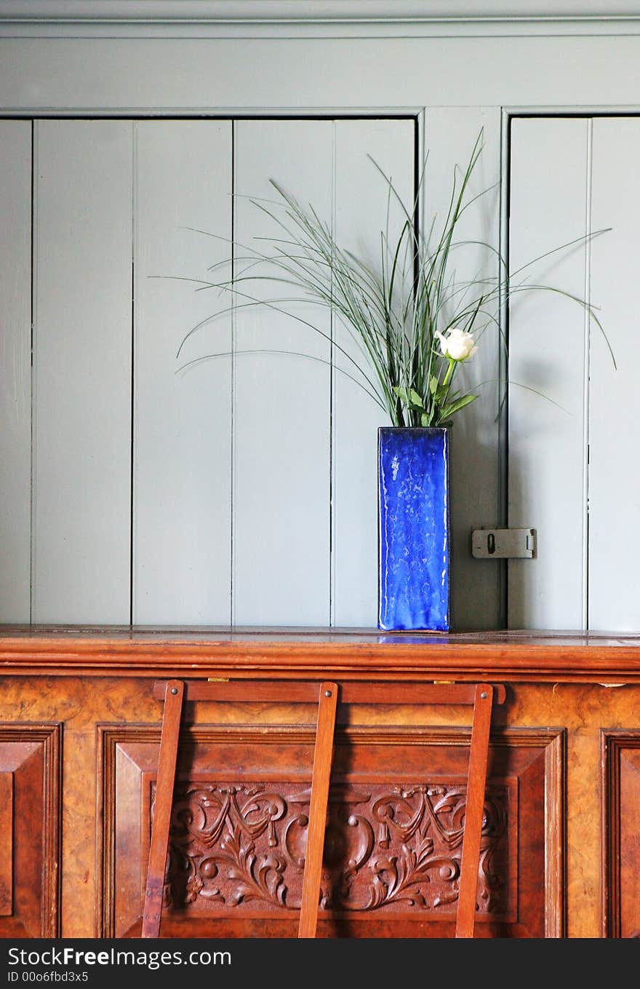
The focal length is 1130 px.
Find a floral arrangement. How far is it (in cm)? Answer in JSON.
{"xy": [388, 300], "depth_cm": 175.6}
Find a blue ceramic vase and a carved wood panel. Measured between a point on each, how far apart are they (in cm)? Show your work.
Blue ceramic vase: pixel (414, 529), depth ≈ 165.3 cm
Carved wood panel: pixel (361, 832), depth ≈ 156.5 cm
Gap across the image ≈ 42.5 cm
Depth gap = 165.3 − 156.5 = 8.8 cm
Straight-line distance = √(gap across the image² + depth gap²) = √(42.5² + 8.8²) = 43.4 cm
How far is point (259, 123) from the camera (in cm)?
177.3
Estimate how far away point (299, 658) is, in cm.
154.0
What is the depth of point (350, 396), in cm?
177.3
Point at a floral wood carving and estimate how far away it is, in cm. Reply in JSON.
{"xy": [356, 848], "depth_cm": 156.4}
